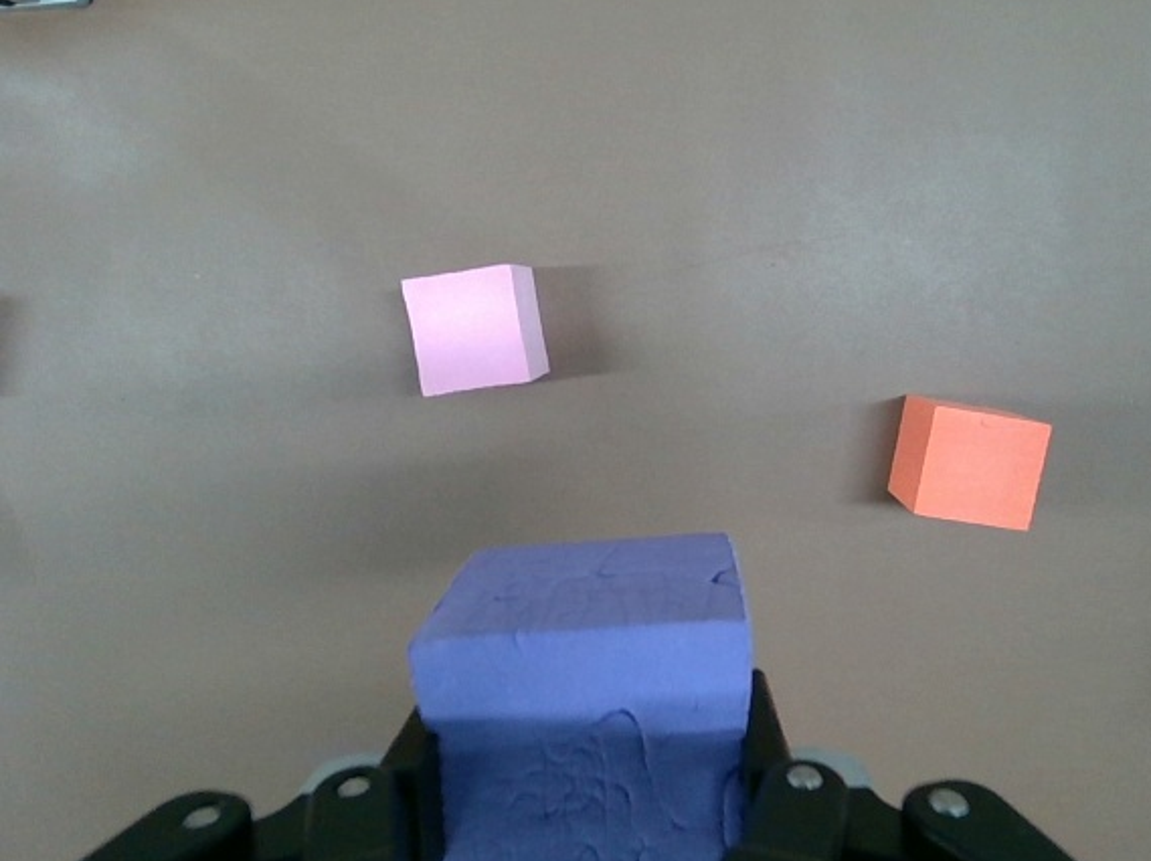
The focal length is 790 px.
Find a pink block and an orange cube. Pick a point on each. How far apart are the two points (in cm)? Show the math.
Pink block: at (474, 318), depth ≈ 40.8 cm
Orange cube: at (967, 463), depth ≈ 40.8 cm
Gap across the image ≈ 26.9 cm
Depth gap = 40.8 - 40.8 = 0.0 cm
Total distance = √(gap across the image² + depth gap²) = √(26.9² + 0.0²) = 26.9 cm
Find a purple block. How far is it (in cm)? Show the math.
Location: (581, 672)
Edges: (423, 717), (745, 717)
Size in pixels = 745 - 423 = 322 px
Real size ≈ 5.3 cm
Depth = focal length · real size / size in pixels = 790 · 5.3 / 322 = 13.0 cm
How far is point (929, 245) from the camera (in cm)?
45.1
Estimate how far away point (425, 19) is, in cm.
44.6
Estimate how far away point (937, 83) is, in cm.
43.9
